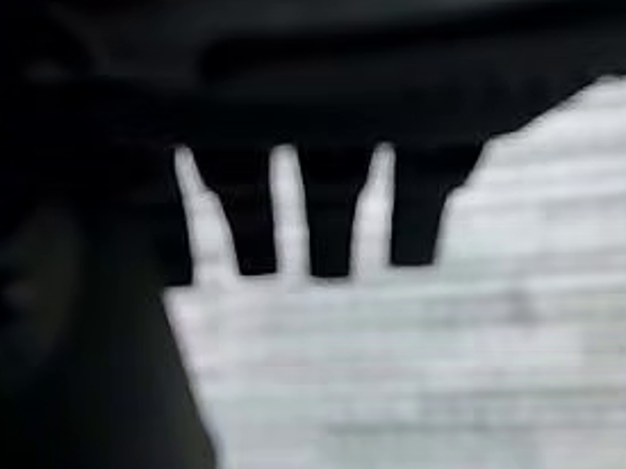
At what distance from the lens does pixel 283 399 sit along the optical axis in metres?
0.590

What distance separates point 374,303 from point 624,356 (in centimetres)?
21.0

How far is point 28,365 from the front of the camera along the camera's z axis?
0.054 meters

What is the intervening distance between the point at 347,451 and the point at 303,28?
552mm

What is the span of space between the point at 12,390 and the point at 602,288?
58.0 centimetres

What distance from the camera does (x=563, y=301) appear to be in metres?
0.570

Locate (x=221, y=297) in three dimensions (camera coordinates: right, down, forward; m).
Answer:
(-0.084, 0.059, 0.630)

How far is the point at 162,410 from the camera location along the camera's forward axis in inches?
2.59

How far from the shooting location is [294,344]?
60.3cm

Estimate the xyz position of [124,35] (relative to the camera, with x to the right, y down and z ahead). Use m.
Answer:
(-0.013, -0.014, 0.050)

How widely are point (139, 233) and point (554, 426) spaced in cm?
54.3

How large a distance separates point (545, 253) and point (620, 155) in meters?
0.111

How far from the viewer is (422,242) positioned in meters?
0.136

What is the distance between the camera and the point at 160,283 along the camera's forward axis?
6.8 centimetres

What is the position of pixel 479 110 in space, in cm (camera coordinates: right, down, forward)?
(1.5, -1.1, 6.2)

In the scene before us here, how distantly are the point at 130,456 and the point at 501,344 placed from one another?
1.774 feet

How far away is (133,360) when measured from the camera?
62 millimetres

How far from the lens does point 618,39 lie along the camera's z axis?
55 mm
